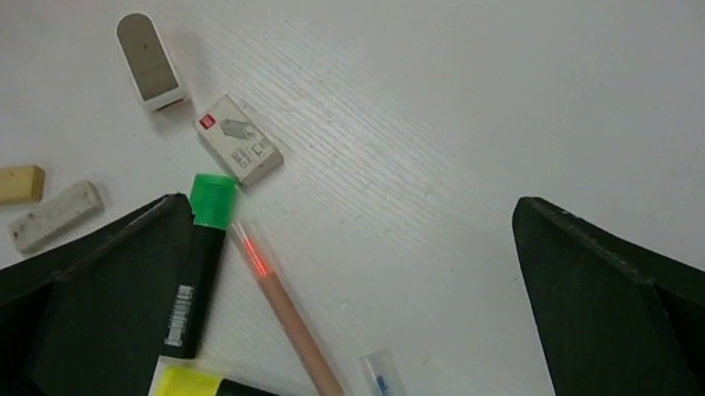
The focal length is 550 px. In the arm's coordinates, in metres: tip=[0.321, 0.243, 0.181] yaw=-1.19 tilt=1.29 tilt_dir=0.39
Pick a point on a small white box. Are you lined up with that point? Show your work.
Small white box: pixel (249, 154)
Spot straight below the gripper: (367, 300)
Gap right in the picture ≈ -0.071 m
Gap up in the picture ≈ 0.083 m
Picture right, in the arm's axes = (cos(yaw), sin(yaw)) = (cos(-1.19), sin(-1.19)) = (0.372, -0.928)
Picture up, in the arm's axes = (-sin(yaw), cos(yaw)) = (0.928, 0.372)
Move = gap right · picture right + gap up · picture up = -0.071 · (0.372, -0.928) + 0.083 · (0.928, 0.372) = (0.051, 0.097) m
Target = tip + move = (0.321, 0.243) + (0.051, 0.097) = (0.372, 0.340) m
Distance to move = √(0.051² + 0.097²) = 0.110 m
Lined up (within 0.02 m)? 0.110 ≥ 0.02, so no
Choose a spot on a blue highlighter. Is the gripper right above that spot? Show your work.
Blue highlighter: pixel (378, 368)
Spot straight below the gripper: (367, 300)
Gap right in the picture ≈ 0.006 m
Gap up in the picture ≈ -0.037 m
Picture right, in the arm's axes = (cos(yaw), sin(yaw)) = (cos(-1.19), sin(-1.19)) = (0.372, -0.928)
Picture up, in the arm's axes = (-sin(yaw), cos(yaw)) = (0.928, 0.372)
Move = gap right · picture right + gap up · picture up = 0.006 · (0.372, -0.928) + (-0.037) · (0.928, 0.372) = (-0.032, -0.019) m
Target = tip + move = (0.321, 0.243) + (-0.032, -0.019) = (0.289, 0.224) m
Distance to move = √((-0.032)² + (-0.019)²) = 0.037 m
Lined up (within 0.02 m)? 0.037 ≥ 0.02, so no
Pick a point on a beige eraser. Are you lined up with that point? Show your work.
Beige eraser: pixel (14, 185)
Spot straight below the gripper: (367, 300)
Gap right in the picture ≈ -0.221 m
Gap up in the picture ≈ 0.068 m
Picture right, in the arm's axes = (cos(yaw), sin(yaw)) = (cos(-1.19), sin(-1.19)) = (0.372, -0.928)
Picture up, in the arm's axes = (-sin(yaw), cos(yaw)) = (0.928, 0.372)
Move = gap right · picture right + gap up · picture up = -0.221 · (0.372, -0.928) + 0.068 · (0.928, 0.372) = (-0.019, 0.230) m
Target = tip + move = (0.321, 0.243) + (-0.019, 0.230) = (0.302, 0.473) m
Distance to move = √((-0.019)² + 0.230²) = 0.231 m
Lined up (within 0.02 m)? 0.231 ≥ 0.02, so no
